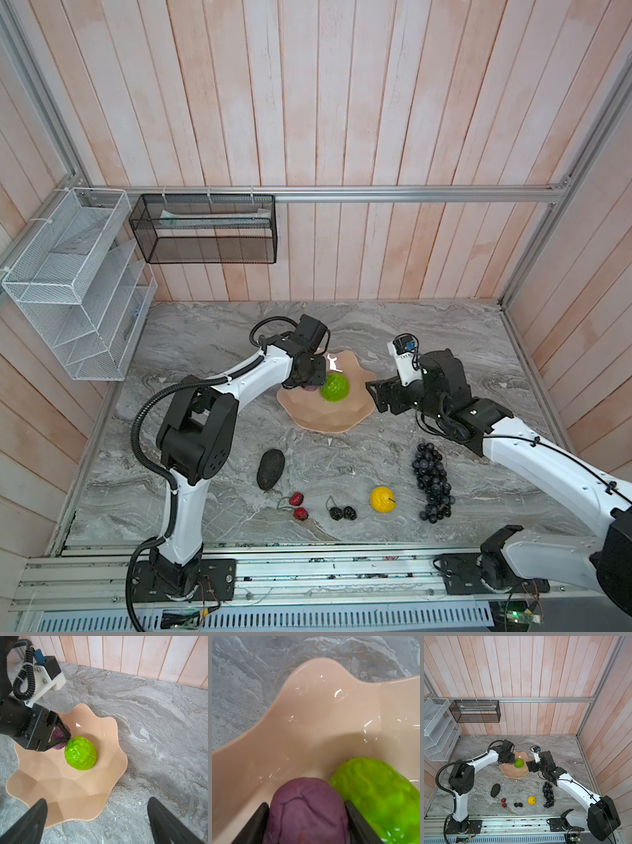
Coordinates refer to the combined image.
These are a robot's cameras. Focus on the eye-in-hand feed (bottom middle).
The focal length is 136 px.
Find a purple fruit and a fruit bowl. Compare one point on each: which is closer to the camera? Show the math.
Purple fruit: at (304, 827), depth ≈ 6.8 cm
Fruit bowl: at (241, 763), depth ≈ 9.5 cm
Compare the depths: 6.8 < 9.5
Closer to the camera: purple fruit
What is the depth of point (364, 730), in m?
0.13
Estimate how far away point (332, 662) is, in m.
0.08
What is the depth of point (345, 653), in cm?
15.5
